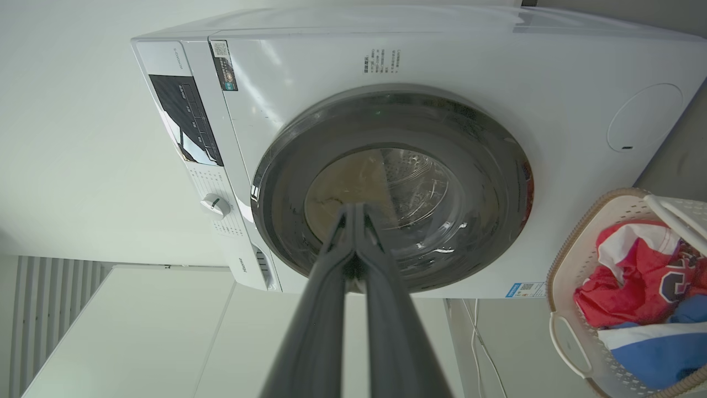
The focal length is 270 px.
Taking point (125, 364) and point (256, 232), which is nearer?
point (256, 232)

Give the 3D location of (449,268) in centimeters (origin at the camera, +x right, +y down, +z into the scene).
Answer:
(21.6, 15.9, 59.0)

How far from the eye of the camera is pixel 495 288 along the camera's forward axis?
68.0 centimetres

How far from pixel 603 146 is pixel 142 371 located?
5.592 ft

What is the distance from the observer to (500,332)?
1.024 m

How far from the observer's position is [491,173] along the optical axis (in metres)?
0.424

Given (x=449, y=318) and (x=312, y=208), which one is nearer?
(x=312, y=208)

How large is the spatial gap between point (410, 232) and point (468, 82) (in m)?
0.351

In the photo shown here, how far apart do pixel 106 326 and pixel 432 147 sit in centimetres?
174.0

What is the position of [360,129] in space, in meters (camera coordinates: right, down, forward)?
(0.013, -0.093, 0.381)

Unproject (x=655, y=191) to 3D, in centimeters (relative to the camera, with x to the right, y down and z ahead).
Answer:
(53.2, -0.7, 44.6)

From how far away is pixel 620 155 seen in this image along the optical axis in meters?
0.436

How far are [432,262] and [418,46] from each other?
0.434 metres

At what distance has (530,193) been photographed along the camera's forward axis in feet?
1.415

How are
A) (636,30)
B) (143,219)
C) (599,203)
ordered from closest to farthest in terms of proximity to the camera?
(636,30) → (599,203) → (143,219)

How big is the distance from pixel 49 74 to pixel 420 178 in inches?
53.03

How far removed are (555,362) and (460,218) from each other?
568mm

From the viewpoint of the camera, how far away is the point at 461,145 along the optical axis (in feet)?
1.296

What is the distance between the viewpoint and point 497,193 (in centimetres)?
44.8

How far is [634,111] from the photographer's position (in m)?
0.390

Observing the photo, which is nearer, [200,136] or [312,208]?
[200,136]

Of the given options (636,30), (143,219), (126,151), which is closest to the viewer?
(636,30)

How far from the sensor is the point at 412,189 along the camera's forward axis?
55.0 cm
